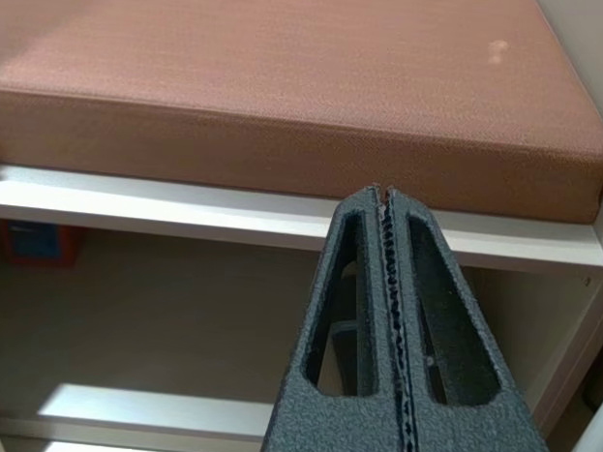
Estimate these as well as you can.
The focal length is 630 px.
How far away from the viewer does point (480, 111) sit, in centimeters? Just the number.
59
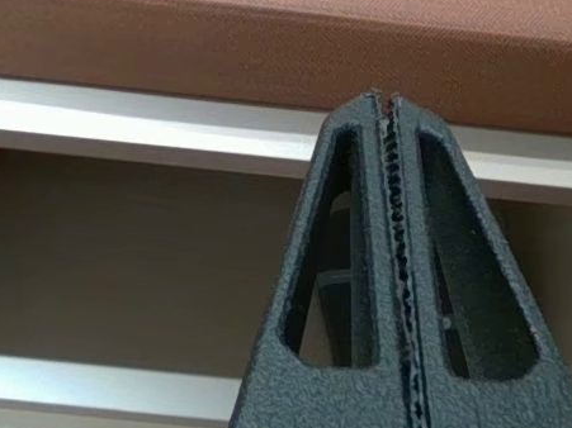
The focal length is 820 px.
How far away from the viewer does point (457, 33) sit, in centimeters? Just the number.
56
